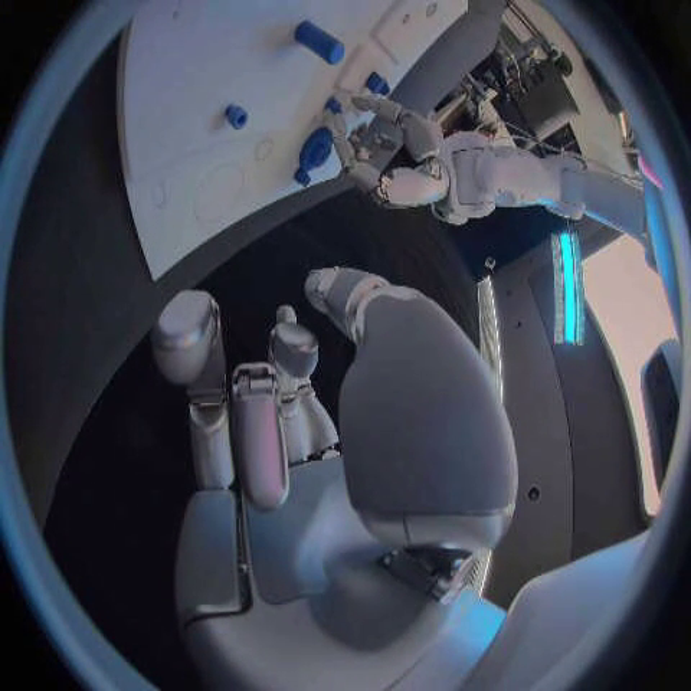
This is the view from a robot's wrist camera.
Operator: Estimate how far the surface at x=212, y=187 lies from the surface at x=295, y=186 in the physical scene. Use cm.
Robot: Close to 17cm.
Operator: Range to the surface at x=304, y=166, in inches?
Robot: 9in.
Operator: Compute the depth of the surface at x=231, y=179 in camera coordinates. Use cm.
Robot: I'd estimate 16cm.
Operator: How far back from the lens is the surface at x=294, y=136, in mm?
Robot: The surface at x=294, y=136 sits about 179mm away.
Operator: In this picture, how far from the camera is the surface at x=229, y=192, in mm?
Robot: About 168mm.
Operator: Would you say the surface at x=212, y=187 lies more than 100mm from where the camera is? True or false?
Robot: true
